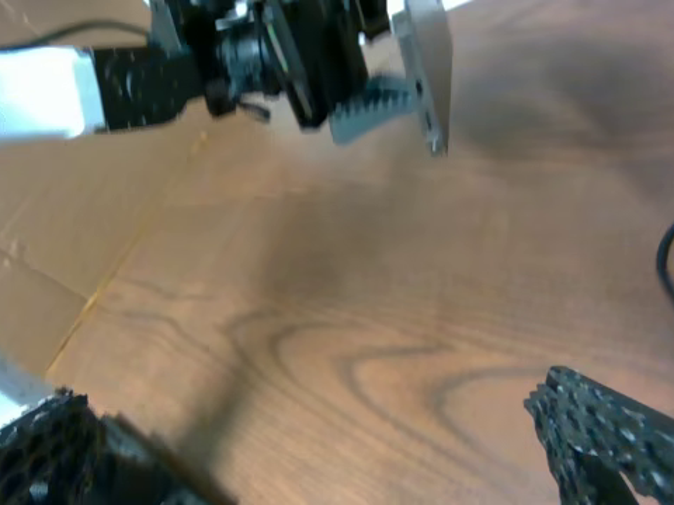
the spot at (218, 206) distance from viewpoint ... 0.786 m.
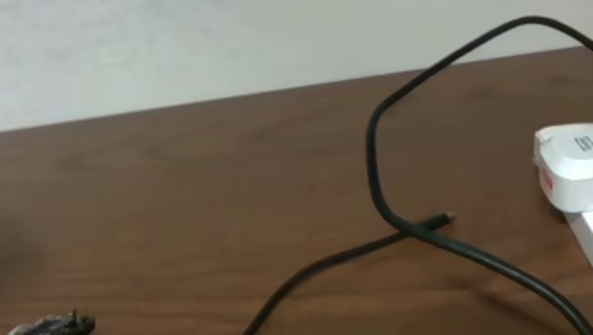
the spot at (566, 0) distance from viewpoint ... 0.543 m.
